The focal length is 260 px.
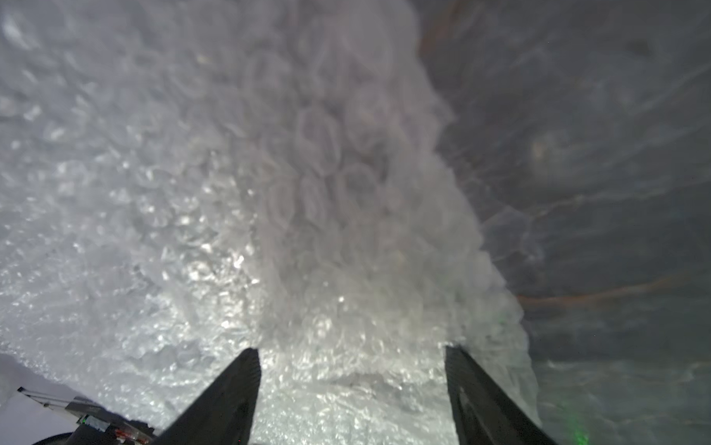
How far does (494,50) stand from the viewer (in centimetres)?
4.5

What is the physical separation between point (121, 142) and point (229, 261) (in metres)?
0.045

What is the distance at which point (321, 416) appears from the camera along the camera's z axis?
0.482 ft

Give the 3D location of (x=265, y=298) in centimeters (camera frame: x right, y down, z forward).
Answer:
(-3.4, 2.7, 9.8)

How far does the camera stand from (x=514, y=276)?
70 millimetres

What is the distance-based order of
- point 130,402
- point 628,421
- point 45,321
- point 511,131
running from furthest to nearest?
point 130,402
point 45,321
point 628,421
point 511,131

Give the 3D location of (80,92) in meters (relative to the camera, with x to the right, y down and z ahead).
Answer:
(-0.070, -0.031, 0.063)

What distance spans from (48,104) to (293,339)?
0.103 metres

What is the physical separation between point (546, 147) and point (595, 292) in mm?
42

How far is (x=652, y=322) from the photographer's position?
7.0 cm

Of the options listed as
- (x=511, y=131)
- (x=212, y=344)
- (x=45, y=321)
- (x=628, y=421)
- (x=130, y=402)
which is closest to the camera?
(x=511, y=131)

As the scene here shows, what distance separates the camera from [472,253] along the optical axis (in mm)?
69

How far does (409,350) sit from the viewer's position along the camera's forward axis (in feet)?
0.319

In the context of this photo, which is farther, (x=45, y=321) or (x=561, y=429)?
(x=45, y=321)

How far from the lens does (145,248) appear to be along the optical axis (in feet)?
0.314

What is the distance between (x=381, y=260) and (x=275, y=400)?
0.404 feet

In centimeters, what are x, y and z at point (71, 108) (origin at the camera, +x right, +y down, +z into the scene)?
(-7.5, -2.8, 6.6)

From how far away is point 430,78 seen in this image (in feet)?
0.161

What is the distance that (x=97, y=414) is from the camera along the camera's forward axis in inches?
14.67

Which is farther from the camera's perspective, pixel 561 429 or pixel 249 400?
pixel 561 429

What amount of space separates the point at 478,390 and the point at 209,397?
0.074m

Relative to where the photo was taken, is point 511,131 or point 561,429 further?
point 561,429
